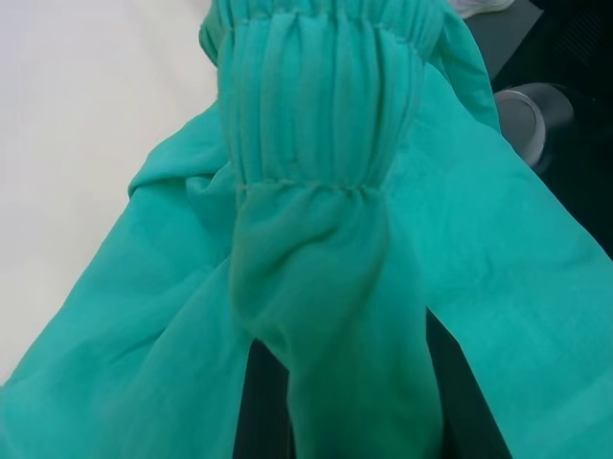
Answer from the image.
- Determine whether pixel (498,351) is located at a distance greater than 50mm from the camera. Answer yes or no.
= Yes
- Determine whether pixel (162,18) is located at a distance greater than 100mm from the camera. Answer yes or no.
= Yes
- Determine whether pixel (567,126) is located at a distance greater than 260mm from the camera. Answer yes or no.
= Yes
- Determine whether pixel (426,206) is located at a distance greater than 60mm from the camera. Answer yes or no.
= Yes
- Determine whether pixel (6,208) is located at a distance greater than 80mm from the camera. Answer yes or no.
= Yes
